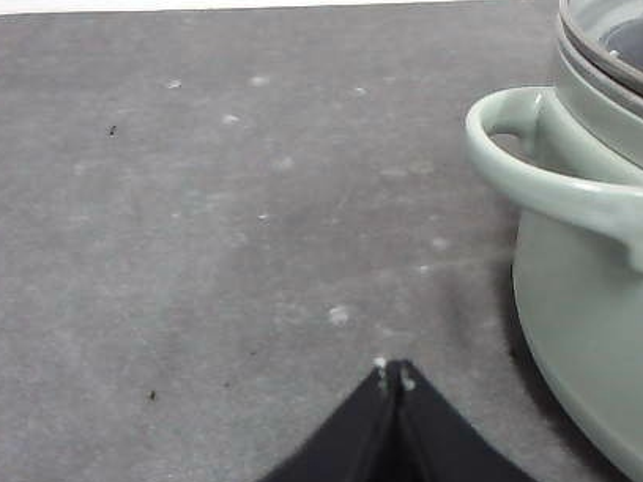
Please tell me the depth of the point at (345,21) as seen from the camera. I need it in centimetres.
approx. 69.5 cm
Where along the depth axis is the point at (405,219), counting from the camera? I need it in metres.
approx. 0.395 m
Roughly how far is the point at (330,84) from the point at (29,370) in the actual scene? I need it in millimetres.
approx. 333 mm
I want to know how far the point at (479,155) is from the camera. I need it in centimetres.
approx. 19.3 cm
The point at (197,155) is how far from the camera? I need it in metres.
approx. 0.475 m
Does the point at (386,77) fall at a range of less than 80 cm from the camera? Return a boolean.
true
